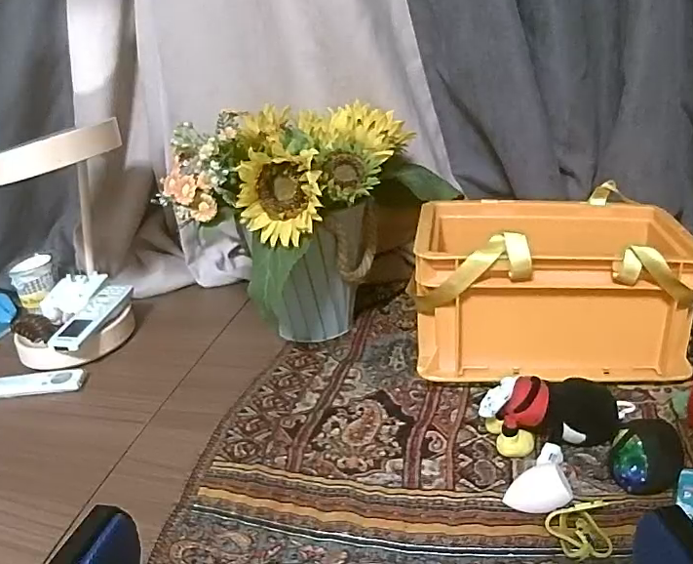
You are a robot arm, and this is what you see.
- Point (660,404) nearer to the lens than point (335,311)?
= Yes
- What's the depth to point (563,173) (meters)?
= 0.758
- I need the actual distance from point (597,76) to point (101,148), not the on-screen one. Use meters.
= 0.624
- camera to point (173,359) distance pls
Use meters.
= 0.713
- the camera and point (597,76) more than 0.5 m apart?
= Yes
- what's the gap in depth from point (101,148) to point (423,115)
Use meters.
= 0.131
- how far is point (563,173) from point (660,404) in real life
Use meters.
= 0.355
